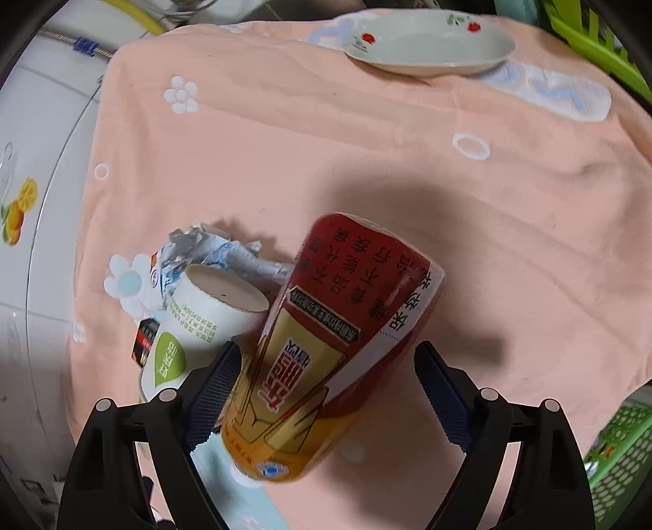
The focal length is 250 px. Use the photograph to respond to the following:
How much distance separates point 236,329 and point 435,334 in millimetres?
104

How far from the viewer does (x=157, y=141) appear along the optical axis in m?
0.200

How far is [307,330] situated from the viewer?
9.6 centimetres

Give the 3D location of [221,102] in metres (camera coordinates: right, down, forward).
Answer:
(-0.096, -0.162, 0.176)

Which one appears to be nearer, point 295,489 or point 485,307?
point 485,307

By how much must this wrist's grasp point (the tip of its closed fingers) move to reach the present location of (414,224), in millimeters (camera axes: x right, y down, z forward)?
(54, -69, 16)

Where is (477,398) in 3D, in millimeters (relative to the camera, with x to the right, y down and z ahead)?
(51, 41, 66)

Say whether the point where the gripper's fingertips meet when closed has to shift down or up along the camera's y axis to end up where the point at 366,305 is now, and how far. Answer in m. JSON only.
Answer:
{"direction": "up", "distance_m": 0.027}

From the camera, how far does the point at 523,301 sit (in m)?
0.104

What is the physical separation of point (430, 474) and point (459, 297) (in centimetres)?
11.1

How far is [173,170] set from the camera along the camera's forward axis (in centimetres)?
22.0

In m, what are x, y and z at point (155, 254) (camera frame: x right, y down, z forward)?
(-0.192, -0.026, 0.237)

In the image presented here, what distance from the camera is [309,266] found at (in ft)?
0.329

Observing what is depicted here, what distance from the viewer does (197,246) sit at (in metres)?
0.158

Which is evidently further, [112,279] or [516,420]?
[112,279]

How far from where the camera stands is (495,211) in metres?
0.120

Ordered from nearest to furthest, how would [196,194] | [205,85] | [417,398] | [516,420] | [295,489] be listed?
[516,420] < [417,398] < [295,489] < [205,85] < [196,194]

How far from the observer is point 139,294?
277 mm

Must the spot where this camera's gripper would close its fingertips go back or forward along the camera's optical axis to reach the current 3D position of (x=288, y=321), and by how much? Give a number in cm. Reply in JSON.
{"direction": "back", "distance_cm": 2.9}

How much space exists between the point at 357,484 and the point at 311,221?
0.631ft

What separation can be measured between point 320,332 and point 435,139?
150mm

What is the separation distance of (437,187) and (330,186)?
0.259ft

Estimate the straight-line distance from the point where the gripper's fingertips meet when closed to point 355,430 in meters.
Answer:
0.064

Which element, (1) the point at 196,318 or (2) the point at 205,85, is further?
(2) the point at 205,85

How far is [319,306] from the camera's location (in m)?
0.095

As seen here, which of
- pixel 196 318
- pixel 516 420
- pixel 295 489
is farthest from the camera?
pixel 295 489
